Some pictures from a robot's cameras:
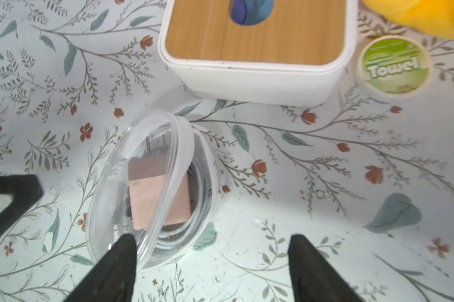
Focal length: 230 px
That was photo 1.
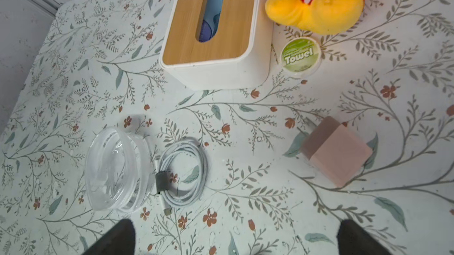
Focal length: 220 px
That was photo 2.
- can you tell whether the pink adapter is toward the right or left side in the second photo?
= right
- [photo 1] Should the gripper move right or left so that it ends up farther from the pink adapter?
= right
